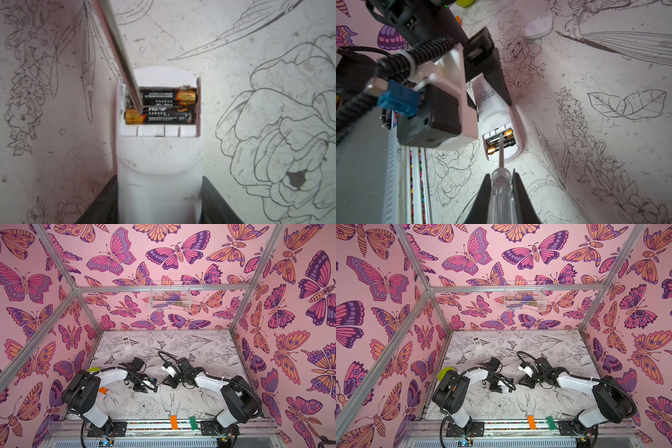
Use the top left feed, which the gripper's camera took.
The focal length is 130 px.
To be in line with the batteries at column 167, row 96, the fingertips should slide 0.6 cm to the right.
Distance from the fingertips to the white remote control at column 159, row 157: 2.9 cm.
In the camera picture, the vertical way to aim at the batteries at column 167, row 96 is up.
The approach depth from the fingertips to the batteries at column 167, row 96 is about 1.7 cm.
